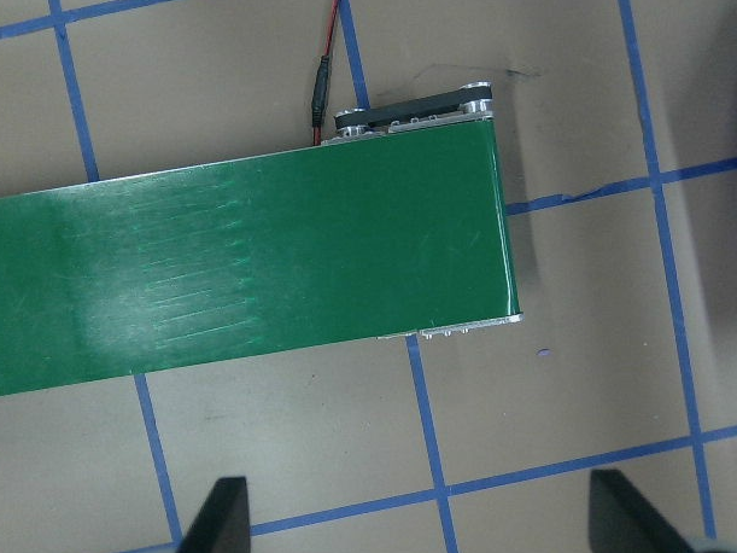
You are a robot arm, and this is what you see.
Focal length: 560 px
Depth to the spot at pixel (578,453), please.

Around 51.0 cm.

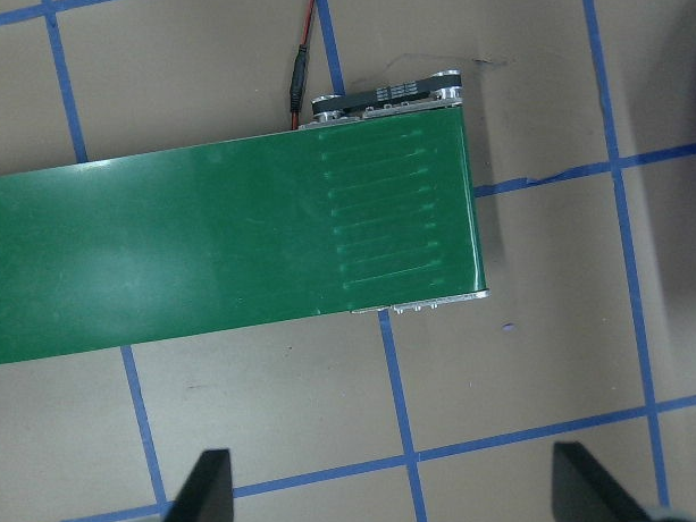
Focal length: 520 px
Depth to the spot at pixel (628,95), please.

Around 48.2 cm.

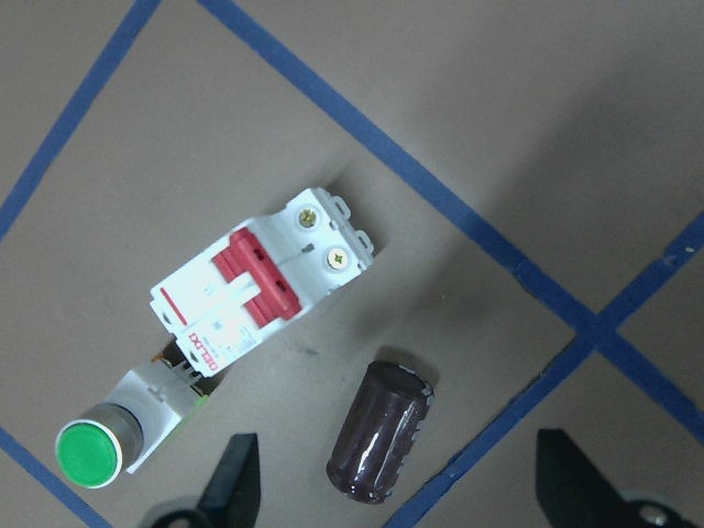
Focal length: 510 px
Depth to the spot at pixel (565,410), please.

Around 21.7 cm.

